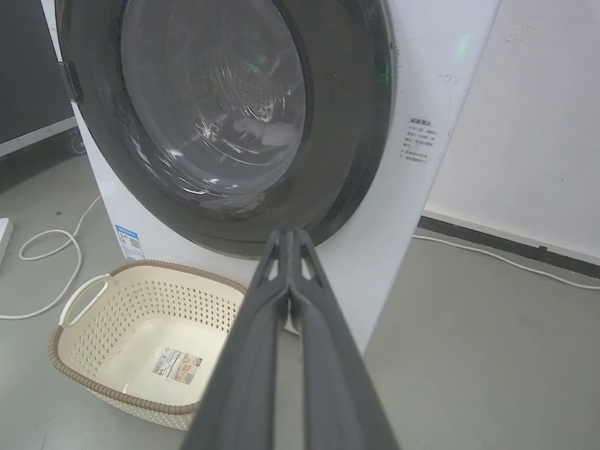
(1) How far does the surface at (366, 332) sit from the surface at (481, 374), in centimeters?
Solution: 28.8 cm.
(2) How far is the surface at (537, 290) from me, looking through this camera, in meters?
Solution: 0.825 m.
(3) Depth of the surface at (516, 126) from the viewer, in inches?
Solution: 29.5 in.
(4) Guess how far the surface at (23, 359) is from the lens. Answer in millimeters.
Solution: 561 mm.
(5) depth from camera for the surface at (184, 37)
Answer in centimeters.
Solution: 40.7 cm.
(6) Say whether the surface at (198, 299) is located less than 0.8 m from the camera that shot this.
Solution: Yes.
